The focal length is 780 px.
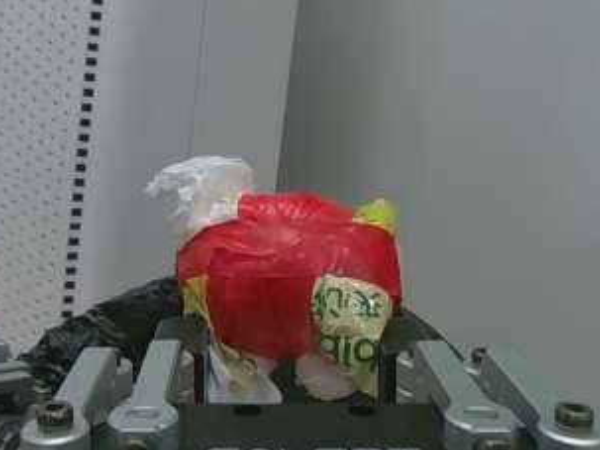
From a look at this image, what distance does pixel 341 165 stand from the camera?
115.5cm

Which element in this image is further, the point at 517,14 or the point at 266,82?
the point at 517,14

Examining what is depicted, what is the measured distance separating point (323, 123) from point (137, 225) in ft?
1.638

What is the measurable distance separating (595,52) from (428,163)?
0.256m

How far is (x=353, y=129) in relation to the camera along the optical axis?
1.138 m

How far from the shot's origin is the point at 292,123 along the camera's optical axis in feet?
3.950

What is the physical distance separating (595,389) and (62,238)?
0.652 m

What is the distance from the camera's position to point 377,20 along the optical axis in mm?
1100

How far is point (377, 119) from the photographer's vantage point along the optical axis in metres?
1.114

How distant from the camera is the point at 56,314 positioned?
722 mm

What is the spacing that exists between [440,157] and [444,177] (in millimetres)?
27

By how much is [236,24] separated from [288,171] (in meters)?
0.442

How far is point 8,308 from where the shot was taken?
0.763 meters

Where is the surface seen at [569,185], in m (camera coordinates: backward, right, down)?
(-0.962, 0.326, -0.050)

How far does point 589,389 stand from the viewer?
0.970 m

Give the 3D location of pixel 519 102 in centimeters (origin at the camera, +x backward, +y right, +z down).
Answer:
(-98.9, 27.7, -15.6)

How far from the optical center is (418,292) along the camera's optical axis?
1102 millimetres

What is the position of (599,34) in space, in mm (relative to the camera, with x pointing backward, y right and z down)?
(-925, 354, -227)

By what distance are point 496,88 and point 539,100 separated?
0.059 meters
